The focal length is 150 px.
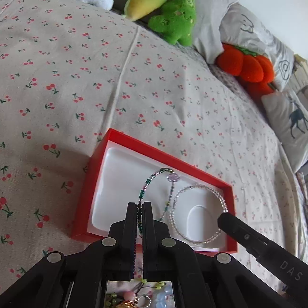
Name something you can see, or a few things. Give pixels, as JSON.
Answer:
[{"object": "red box", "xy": [94, 171]}, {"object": "green bracelet", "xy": [154, 176]}]

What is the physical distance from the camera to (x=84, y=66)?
0.234m

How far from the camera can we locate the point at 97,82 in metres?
0.231

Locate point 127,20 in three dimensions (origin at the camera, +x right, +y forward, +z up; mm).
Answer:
(-55, 322, 320)

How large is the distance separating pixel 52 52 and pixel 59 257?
0.925 ft

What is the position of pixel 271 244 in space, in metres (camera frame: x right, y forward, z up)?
(0.087, 0.092, -0.064)

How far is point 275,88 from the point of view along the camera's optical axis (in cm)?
80.9

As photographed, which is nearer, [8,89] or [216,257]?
[216,257]

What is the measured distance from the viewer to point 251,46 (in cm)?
65.2

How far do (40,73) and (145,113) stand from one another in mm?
164

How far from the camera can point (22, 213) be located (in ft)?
0.359

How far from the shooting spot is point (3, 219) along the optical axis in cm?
9.6

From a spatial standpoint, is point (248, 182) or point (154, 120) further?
point (248, 182)

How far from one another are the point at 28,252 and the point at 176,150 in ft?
0.738

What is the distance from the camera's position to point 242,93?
0.657 m

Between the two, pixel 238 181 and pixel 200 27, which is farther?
pixel 200 27

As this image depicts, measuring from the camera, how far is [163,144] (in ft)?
0.814

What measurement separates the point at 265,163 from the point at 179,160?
43.2cm
